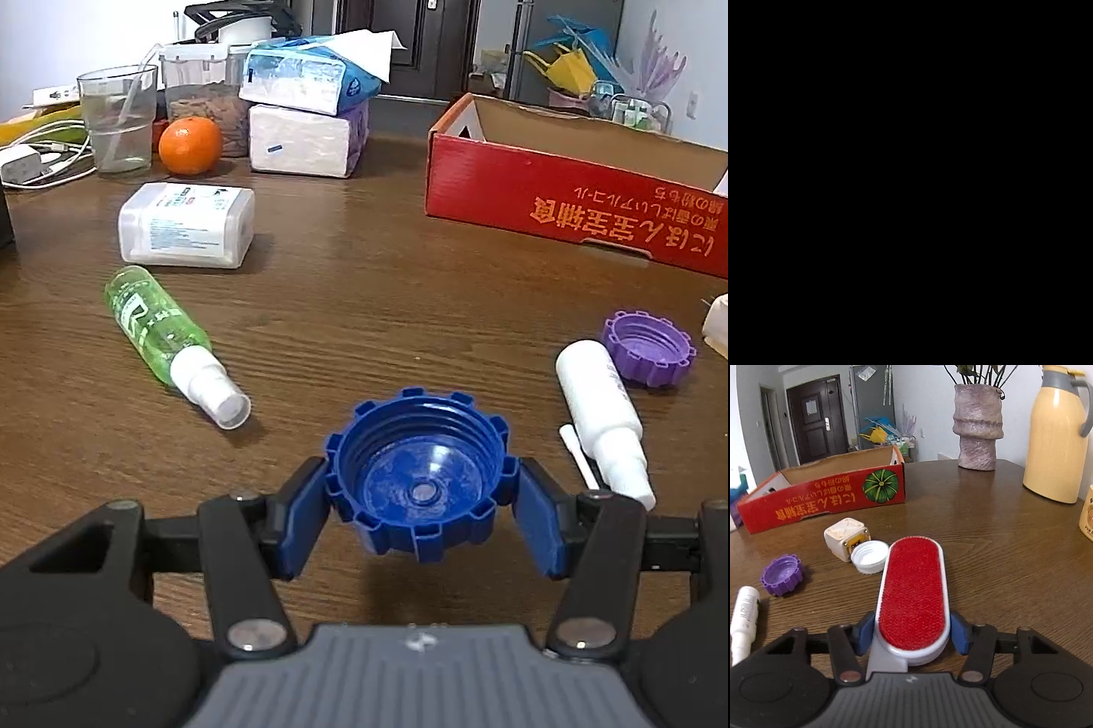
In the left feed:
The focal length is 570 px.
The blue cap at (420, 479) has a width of 4.8 centimetres.
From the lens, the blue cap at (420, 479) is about 15.5 centimetres away.
